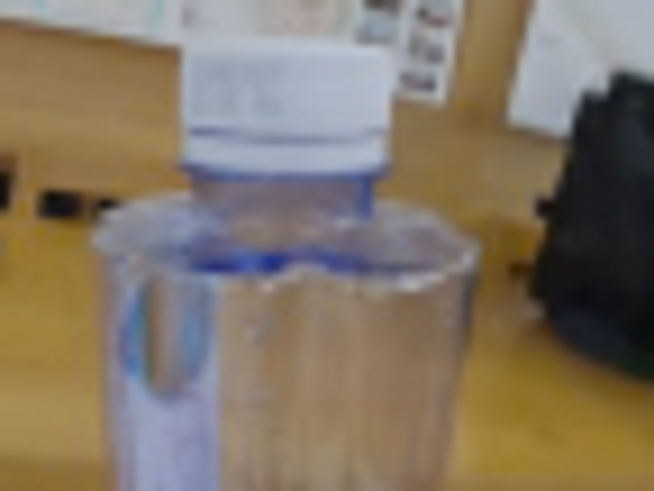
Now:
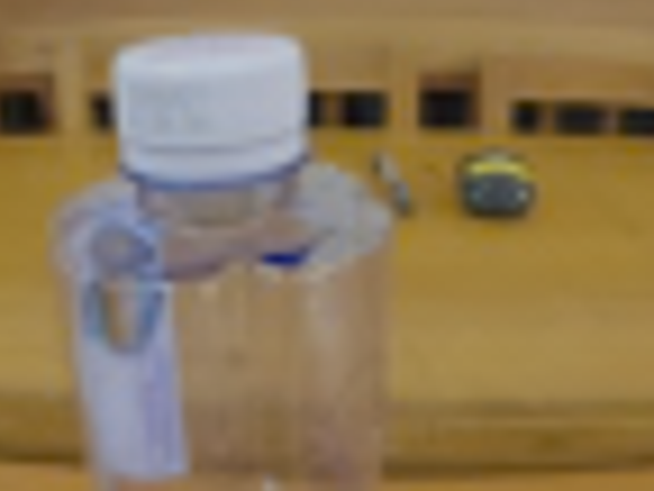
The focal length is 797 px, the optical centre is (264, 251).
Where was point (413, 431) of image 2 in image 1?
out of view
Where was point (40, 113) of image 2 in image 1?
out of view
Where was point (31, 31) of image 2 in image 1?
out of view
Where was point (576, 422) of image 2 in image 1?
out of view
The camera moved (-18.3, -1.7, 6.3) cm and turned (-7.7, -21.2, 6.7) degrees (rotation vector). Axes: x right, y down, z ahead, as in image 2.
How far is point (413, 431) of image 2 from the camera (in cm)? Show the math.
In image 1: out of view, so can't triangulate
Estimated depth ≈ 36.4 cm
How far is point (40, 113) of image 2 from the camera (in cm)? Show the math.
In image 1: out of view, so can't triangulate
Estimated depth ≈ 83.1 cm
